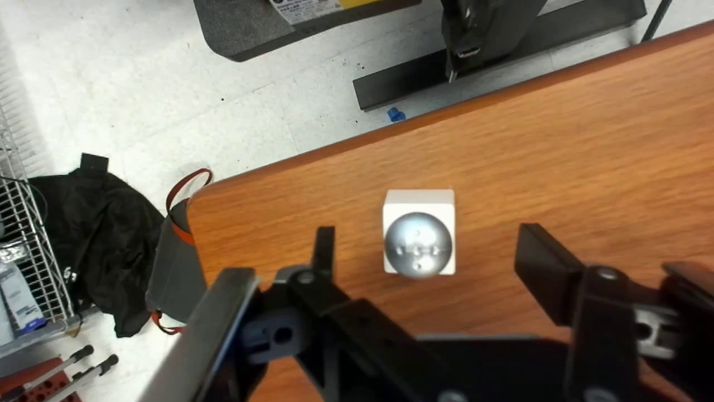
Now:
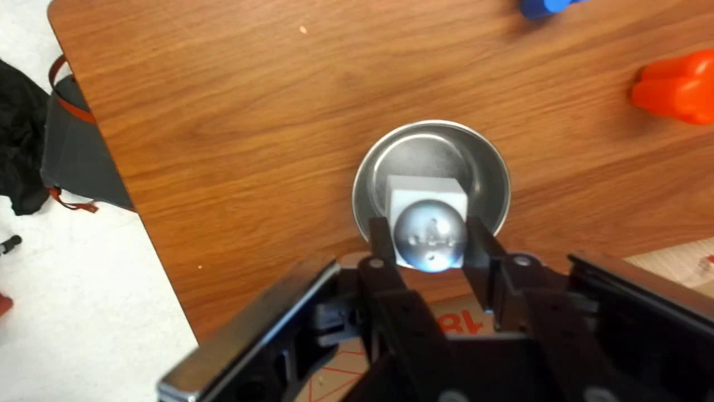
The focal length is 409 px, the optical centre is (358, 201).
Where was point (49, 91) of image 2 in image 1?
[164, 214]
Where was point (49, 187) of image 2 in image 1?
[152, 310]
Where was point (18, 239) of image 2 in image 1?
[115, 359]
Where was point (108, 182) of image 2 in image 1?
hidden
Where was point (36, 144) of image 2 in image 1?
[145, 265]
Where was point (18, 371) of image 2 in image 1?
out of view
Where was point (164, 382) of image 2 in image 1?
on the gripper
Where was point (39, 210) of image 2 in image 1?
[138, 332]
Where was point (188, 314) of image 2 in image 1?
out of view
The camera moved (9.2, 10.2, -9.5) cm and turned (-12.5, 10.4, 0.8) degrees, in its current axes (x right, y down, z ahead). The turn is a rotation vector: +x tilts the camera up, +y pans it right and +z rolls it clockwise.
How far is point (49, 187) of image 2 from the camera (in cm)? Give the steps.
Same point in image 1: (152, 310)
Lens distortion: small
With the camera's turn undone = (152, 310) rotated by (12.5, -10.4, -0.8) degrees = (59, 229)
Shift in y = 229 - 187 = 42 px
Pixels from centre = 229 - 201 = 28 px
Depth = (focal length × move down - pixels from centre × move ahead) / shift = (409 × 10.2 - 28 × (-9.5)) / 42 = (4171.8 - (-266)) / 42 = 4437.8 / 42 = 105.7 cm
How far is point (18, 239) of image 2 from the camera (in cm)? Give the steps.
Same point in image 1: (115, 359)
Lens distortion: small
With the camera's turn undone = (115, 359) rotated by (12.5, -10.4, -0.8) degrees = (24, 281)
Shift in y = 281 - 239 = 42 px
Pixels from centre = 281 - 201 = 80 px
Depth = (focal length × move down - pixels from centre × move ahead) / shift = (409 × 10.2 - 80 × (-9.5)) / 42 = (4171.8 - (-760)) / 42 = 4931.8 / 42 = 117.4 cm
